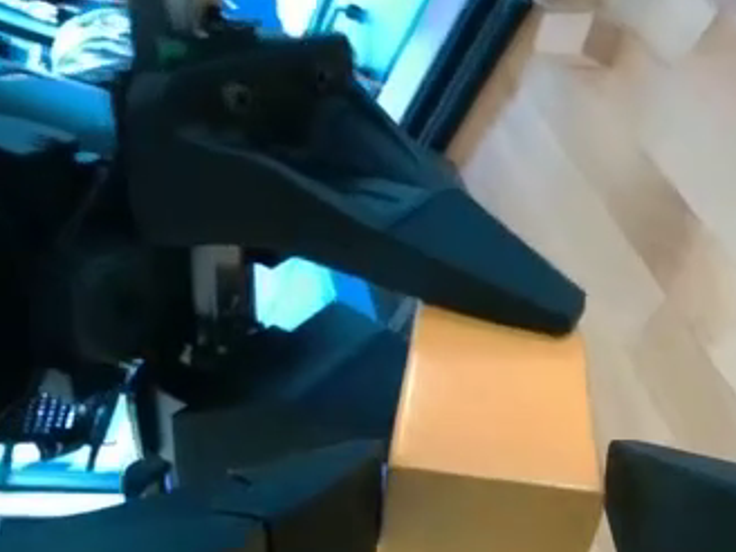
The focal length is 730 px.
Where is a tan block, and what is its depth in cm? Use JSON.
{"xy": [497, 485], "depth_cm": 10.0}
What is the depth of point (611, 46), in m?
0.54
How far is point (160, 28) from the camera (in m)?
0.14
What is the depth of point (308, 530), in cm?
7.1
